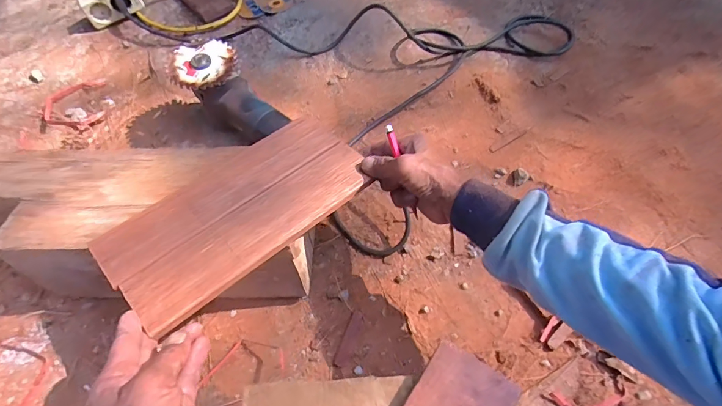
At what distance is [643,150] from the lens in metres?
0.609

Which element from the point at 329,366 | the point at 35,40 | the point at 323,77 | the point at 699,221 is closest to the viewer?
the point at 329,366

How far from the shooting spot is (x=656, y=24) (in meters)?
0.749

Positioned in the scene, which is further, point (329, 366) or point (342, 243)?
point (342, 243)

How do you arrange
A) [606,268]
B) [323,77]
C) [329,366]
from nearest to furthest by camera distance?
[606,268]
[329,366]
[323,77]

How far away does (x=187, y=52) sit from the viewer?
0.624 metres

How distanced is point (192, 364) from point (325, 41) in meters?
0.621

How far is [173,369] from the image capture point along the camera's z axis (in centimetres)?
27.2

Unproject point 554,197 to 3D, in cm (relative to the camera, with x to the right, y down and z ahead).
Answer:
(28.1, -0.8, 58.9)

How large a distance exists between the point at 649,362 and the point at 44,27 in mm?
1178

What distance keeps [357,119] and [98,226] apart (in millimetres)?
401

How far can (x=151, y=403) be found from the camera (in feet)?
0.796

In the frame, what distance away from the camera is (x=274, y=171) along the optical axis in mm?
437

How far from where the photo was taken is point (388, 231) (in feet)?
1.836

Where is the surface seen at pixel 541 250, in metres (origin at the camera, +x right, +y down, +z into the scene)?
(0.145, 0.038, 0.325)

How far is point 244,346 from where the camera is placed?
47.3cm

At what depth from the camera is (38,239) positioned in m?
0.405

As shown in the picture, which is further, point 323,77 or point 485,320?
point 323,77

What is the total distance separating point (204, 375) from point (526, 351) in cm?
37.0

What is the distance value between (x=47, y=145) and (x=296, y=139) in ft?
1.603

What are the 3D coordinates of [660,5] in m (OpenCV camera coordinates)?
(0.573, -0.377, 0.777)

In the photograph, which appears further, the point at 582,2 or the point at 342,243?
the point at 582,2

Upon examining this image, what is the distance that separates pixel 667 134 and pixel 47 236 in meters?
0.829
